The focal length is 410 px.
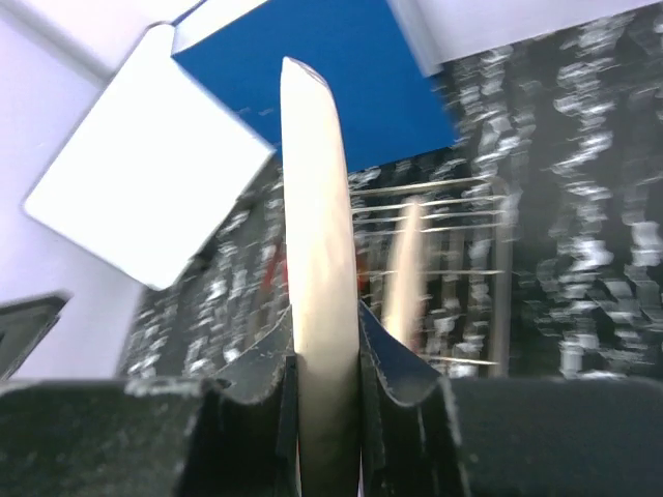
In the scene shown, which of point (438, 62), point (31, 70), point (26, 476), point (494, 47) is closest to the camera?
point (26, 476)

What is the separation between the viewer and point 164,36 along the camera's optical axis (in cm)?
70.2

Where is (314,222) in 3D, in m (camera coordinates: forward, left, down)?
(0.097, 0.005, -0.007)

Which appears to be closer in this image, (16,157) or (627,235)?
(627,235)

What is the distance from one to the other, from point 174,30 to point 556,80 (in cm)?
52.9

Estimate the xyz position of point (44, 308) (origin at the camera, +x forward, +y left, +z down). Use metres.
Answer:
(0.390, 0.283, 0.054)

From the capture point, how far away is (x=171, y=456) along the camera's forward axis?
0.031 m

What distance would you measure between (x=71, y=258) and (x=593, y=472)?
0.933m

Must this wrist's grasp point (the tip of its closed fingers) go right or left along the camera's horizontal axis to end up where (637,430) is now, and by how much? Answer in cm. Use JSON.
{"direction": "right", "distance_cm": 2.5}

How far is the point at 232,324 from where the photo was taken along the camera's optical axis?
28.15 inches

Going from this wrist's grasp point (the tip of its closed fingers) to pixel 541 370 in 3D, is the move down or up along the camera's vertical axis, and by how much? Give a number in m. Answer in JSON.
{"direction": "down", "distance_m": 0.111}

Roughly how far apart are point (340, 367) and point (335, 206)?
0.125 ft

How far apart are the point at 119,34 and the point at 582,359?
90.3cm

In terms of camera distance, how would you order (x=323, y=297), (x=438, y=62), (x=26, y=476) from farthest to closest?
(x=438, y=62) > (x=323, y=297) > (x=26, y=476)

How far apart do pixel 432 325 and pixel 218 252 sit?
0.463 meters

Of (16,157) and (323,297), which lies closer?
(323,297)

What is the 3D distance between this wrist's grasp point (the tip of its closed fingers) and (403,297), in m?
0.204

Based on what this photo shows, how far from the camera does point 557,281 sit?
0.472 m

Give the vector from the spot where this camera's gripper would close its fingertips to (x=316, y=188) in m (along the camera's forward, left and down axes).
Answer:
(-0.050, 0.003, -0.035)

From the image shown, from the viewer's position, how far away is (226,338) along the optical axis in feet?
2.333

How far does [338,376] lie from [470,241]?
48.8 centimetres

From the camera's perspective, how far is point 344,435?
9.3cm

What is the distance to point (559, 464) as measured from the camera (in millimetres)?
29

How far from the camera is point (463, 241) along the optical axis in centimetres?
55.0

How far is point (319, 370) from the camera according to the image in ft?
0.305

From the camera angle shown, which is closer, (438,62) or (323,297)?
(323,297)

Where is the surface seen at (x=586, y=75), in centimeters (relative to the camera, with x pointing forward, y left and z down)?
(54.4, -34.1, -24.1)
